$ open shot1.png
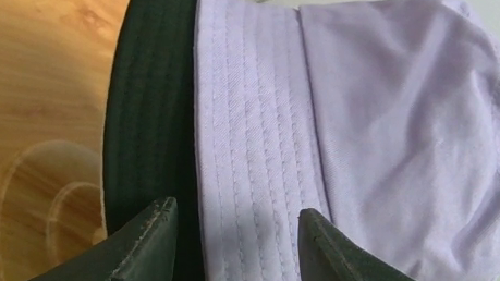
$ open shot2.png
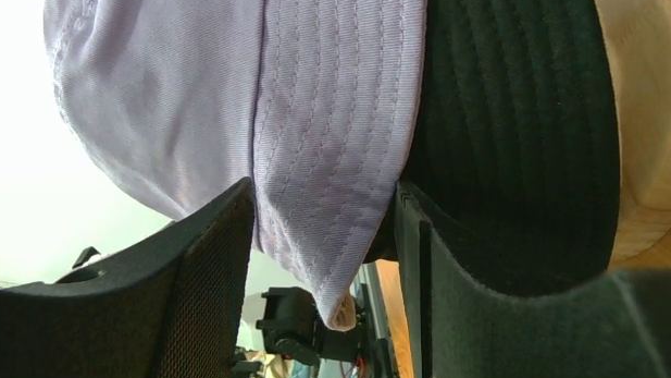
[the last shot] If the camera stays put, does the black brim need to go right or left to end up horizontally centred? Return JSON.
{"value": "left"}
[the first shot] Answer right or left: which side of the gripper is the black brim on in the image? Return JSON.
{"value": "left"}
